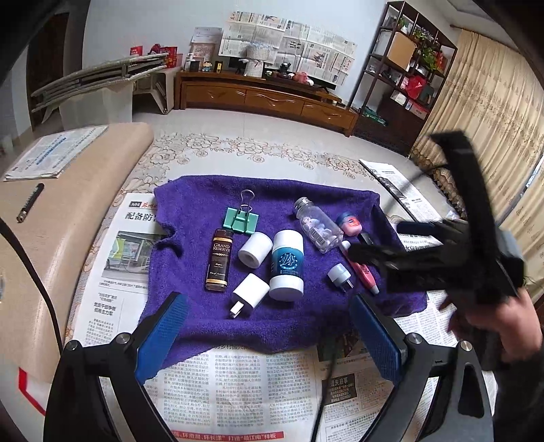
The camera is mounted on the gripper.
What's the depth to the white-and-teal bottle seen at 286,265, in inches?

8.4 in

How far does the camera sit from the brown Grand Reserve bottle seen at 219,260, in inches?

8.9 in

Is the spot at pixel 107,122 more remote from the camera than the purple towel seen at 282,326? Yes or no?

yes

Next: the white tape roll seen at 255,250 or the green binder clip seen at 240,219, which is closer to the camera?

the white tape roll

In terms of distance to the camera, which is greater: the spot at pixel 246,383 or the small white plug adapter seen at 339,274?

the small white plug adapter seen at 339,274

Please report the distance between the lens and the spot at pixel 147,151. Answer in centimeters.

35.9 cm

